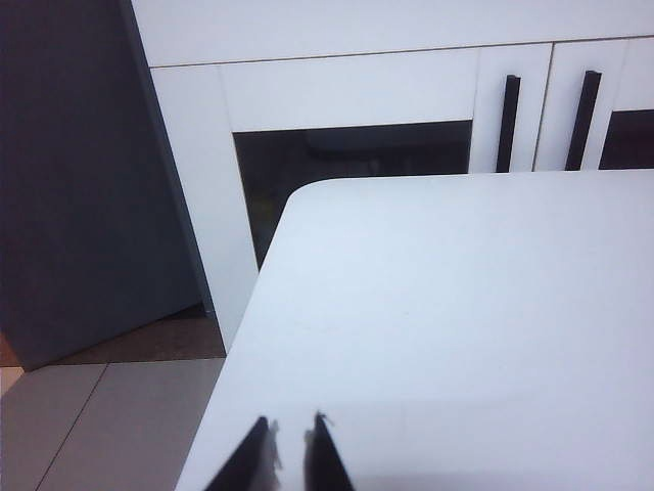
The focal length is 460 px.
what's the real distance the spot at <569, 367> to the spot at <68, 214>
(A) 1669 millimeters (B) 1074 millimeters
B

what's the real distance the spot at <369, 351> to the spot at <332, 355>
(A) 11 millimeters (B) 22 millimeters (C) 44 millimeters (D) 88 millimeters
B

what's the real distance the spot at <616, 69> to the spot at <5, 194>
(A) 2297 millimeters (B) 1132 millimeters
B

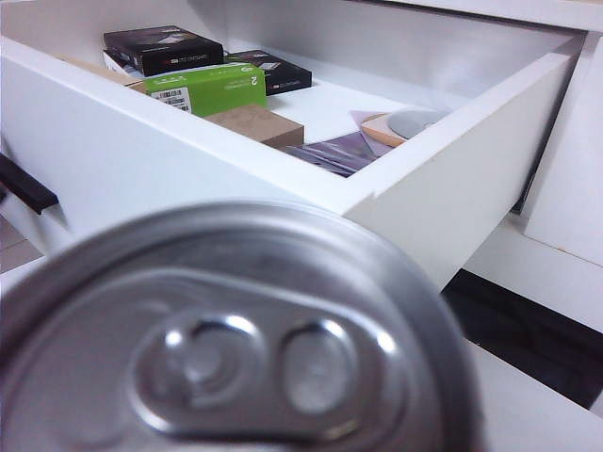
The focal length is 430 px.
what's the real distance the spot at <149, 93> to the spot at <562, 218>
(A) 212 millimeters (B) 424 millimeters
B

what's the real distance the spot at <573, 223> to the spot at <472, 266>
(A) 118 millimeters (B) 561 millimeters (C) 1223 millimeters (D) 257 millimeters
A

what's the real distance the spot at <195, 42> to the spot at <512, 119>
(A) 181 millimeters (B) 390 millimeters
B

